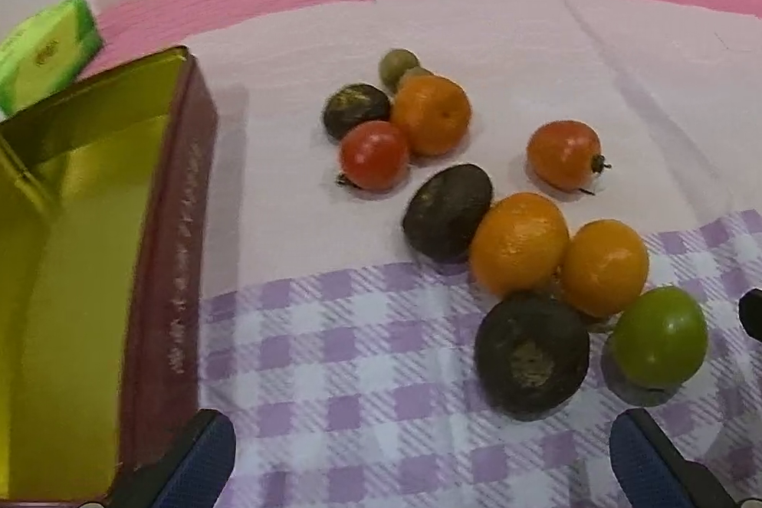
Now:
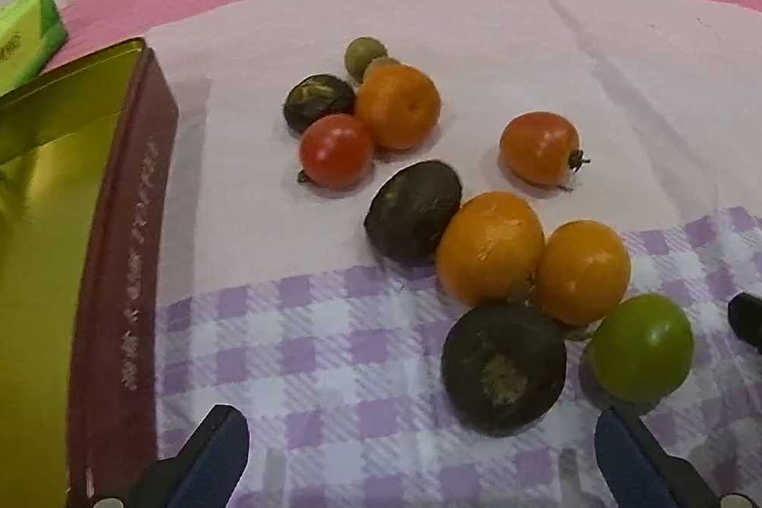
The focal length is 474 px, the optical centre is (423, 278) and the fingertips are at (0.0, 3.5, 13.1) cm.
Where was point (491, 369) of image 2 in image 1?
[521, 354]
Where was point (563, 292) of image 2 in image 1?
[586, 286]
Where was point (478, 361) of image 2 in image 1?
[508, 347]
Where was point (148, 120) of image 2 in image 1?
[192, 124]
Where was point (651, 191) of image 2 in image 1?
[668, 195]
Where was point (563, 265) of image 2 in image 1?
[585, 261]
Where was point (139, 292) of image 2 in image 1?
[185, 283]
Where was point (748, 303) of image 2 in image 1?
[760, 299]
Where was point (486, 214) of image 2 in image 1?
[515, 213]
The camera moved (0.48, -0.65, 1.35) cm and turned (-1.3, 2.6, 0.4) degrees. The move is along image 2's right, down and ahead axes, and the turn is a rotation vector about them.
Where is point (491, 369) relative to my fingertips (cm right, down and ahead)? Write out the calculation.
Match in image 1: (521, 354)
Lens distortion: small
Without the rotation = (521, 354) rotated by (1.3, -2.6, -0.4) degrees = (499, 342)
Parallax in y = 342 - 369 = -27 px
Pixels from centre = 342 - 278 = 64 px
Depth = (focal length × move down - pixels from centre × move ahead) / parallax = (474 × (-0.65) - 64 × 1.35) / (-27) = (-308.1 - 86.4) / (-27) = -394.5 / (-27) = 14.6 cm
Right of the camera = (x - centre x) × depth / focal length = (491 - 423) × 14.6 / 474 = 2.1 cm
Down from the camera = (y - centre y) × depth / focal length = (369 - 278) × 14.6 / 474 = 2.8 cm
From the fingertips = (right, down, depth) - fingertips = (2.1, 2.8, 14.6) - (0.0, 3.5, 13.1) = (2.1, -0.7, 1.5) cm
Would the fingertips close on that exact spot? no
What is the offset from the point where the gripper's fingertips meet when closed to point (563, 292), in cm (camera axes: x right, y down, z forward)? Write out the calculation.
Match in image 1: (586, 286)
Lens distortion: small
Without the rotation = (586, 286) rotated by (1.3, -2.6, -0.4) degrees = (562, 274)
Parallax in y = 274 - 292 = -18 px
Pixels from centre = 274 - 278 = -4 px
Depth = (focal length × move down - pixels from centre × move ahead) / parallax = (474 × (-0.65) - (-4) × 1.35) / (-18) = (-308.1 - (-5.4)) / (-18) = -302.7 / (-18) = 16.8 cm
Right of the camera = (x - centre x) × depth / focal length = (563 - 423) × 16.8 / 474 = 5.0 cm
Down from the camera = (y - centre y) × depth / focal length = (292 - 278) × 16.8 / 474 = 0.5 cm
From the fingertips = (right, down, depth) - fingertips = (5.0, 0.5, 16.8) - (0.0, 3.5, 13.1) = (5.0, -3.0, 3.7) cm
Would the fingertips close on that exact spot? no
